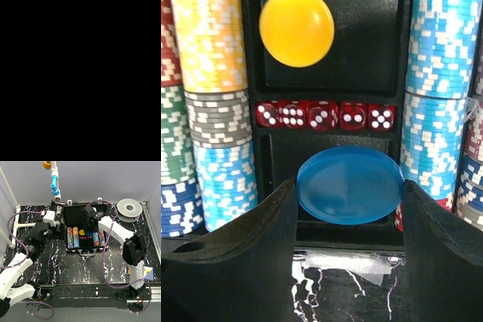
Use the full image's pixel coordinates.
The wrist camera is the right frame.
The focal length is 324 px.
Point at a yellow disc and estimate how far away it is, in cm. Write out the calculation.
Pixel: (296, 26)
Edge pixels: (259, 27), (334, 27)
Span in the image = 334 - 259 = 75 px
Real span ~ 5.0 cm
Depth = focal length * real span / span in the image = 324 * 5.0 / 75 = 21.6 cm
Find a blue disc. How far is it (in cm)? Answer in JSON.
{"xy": [348, 174], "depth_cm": 13.8}
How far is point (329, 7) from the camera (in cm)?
21.2
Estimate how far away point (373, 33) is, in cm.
21.6
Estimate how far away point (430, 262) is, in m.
0.09
